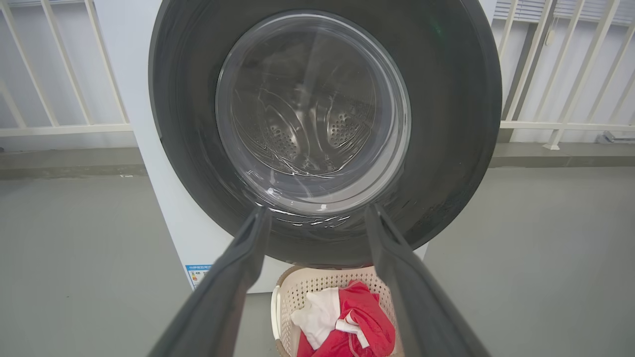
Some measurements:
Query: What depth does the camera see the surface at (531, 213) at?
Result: Its depth is about 95.7 centimetres.
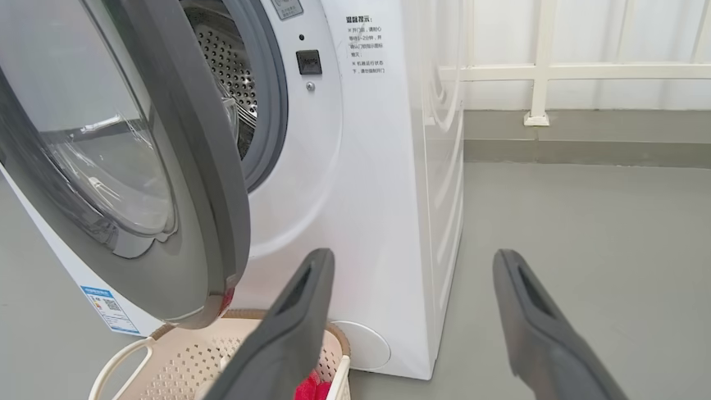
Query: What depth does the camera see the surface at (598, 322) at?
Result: Its depth is about 61.9 centimetres.
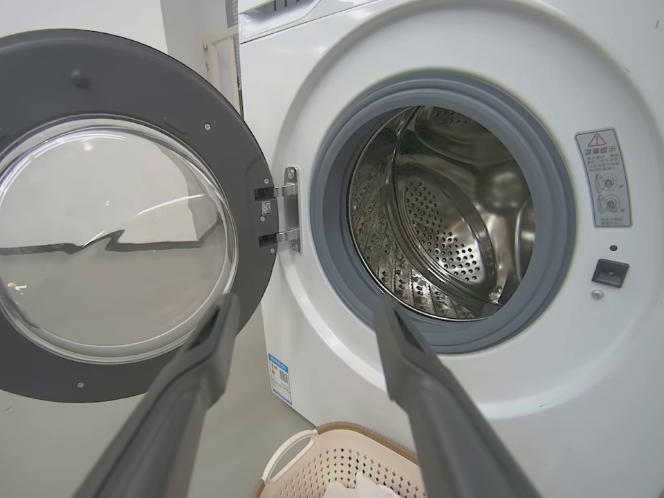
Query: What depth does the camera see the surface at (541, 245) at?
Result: Its depth is about 34.5 centimetres.
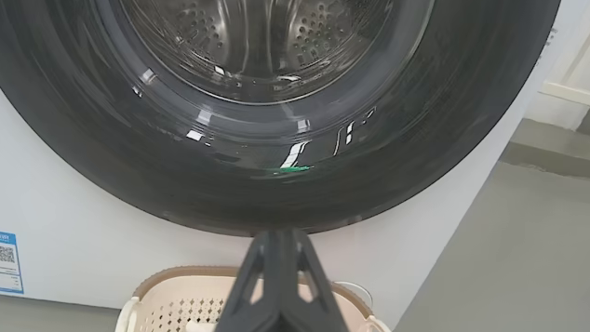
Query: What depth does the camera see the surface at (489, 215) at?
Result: Its depth is about 113.1 centimetres.
